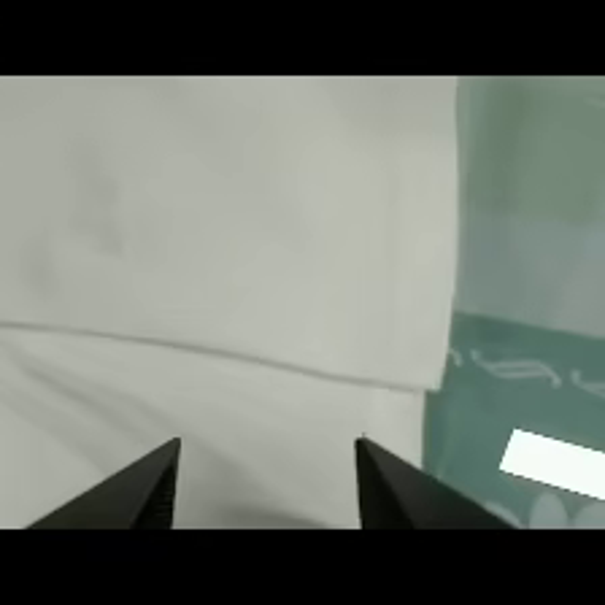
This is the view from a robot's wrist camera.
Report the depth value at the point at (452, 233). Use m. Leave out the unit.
0.218

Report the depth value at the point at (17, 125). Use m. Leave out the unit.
0.256

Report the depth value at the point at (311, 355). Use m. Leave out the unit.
0.268

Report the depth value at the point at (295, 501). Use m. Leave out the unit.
0.320

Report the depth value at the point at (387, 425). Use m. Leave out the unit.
0.275

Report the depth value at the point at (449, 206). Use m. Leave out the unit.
0.214

